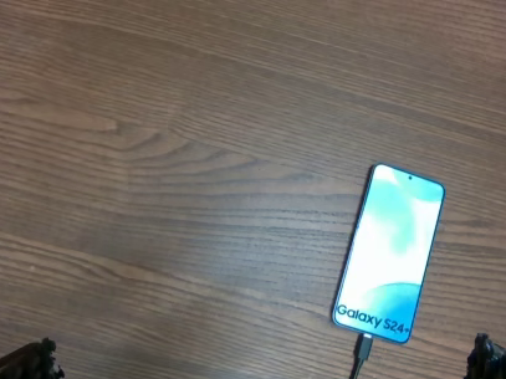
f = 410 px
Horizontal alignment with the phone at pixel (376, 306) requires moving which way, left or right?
It's right for the phone at pixel (376, 306).

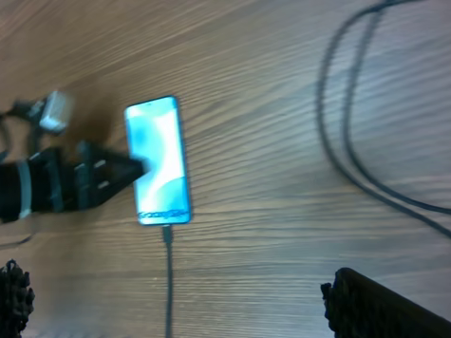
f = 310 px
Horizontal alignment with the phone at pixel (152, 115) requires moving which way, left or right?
It's left for the phone at pixel (152, 115).

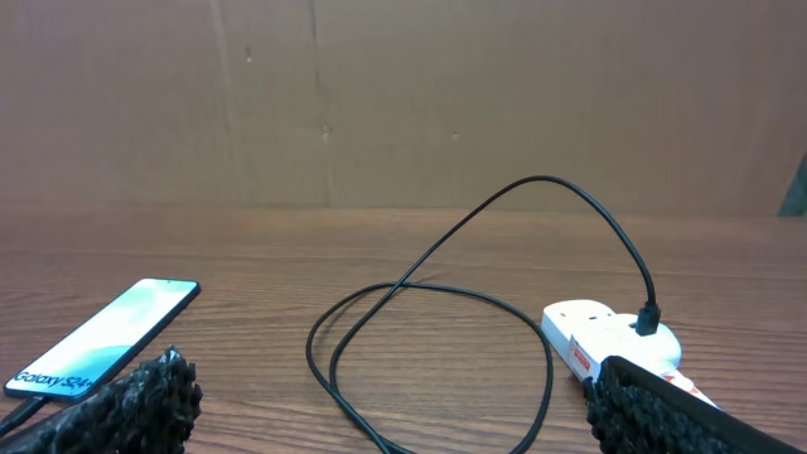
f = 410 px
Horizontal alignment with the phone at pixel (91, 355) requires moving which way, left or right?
It's left for the phone at pixel (91, 355).

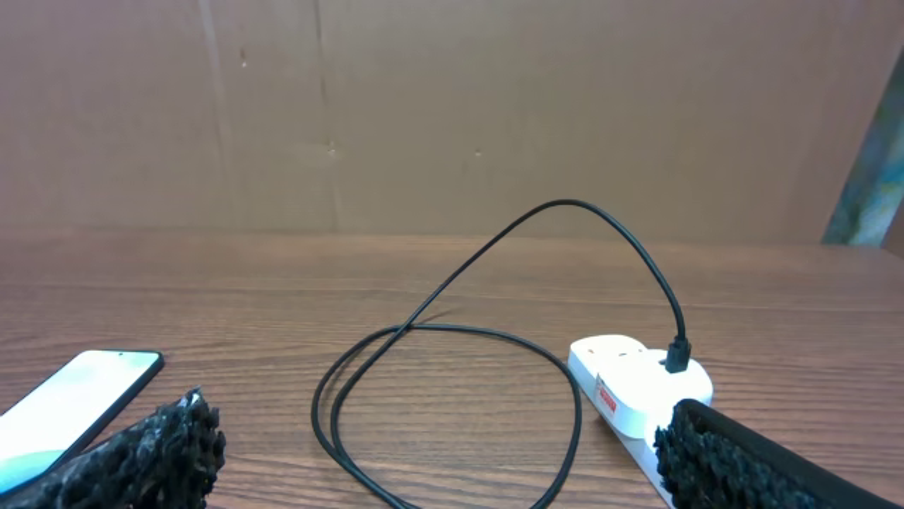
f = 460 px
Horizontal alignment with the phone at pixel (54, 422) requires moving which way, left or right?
It's left for the phone at pixel (54, 422).

